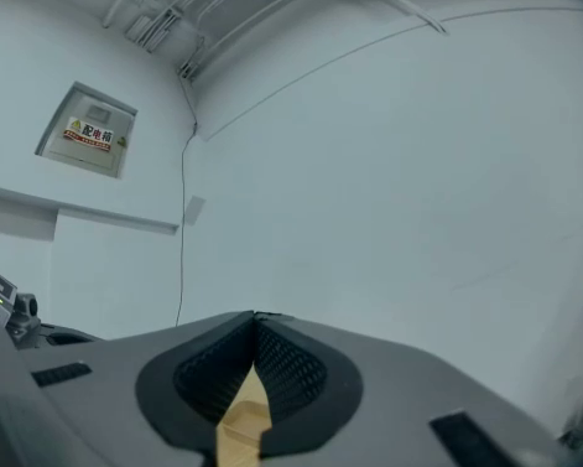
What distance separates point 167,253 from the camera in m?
0.943

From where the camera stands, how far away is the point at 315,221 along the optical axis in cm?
75.3

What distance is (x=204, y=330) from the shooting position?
0.079 metres

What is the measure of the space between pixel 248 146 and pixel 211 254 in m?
0.647

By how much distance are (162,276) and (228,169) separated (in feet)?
2.427

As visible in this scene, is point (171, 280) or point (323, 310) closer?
point (323, 310)

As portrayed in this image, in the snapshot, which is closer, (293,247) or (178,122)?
(293,247)

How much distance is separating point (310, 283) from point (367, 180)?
0.445 metres

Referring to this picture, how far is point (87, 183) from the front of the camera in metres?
0.525

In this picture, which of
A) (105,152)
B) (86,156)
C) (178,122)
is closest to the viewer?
(86,156)

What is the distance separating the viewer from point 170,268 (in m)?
0.941

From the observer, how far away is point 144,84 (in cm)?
83.9

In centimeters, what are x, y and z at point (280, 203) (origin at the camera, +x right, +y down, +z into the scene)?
(-4.8, -13.3, 83.0)

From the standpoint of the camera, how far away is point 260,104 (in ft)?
3.156

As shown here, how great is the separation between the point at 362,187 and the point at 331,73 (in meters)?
0.653

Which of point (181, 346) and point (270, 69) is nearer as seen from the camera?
point (181, 346)

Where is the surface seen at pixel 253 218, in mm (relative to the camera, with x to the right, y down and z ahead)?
(-183, -71, 881)

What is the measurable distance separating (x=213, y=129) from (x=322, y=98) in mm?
776

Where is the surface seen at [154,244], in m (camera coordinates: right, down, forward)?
(-0.767, 0.075, 0.874)

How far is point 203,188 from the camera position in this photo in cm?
107.5

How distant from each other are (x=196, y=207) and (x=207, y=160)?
0.344 metres

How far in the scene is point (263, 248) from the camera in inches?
32.99

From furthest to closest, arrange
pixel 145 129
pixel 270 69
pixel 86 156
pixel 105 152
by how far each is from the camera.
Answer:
pixel 270 69
pixel 145 129
pixel 105 152
pixel 86 156
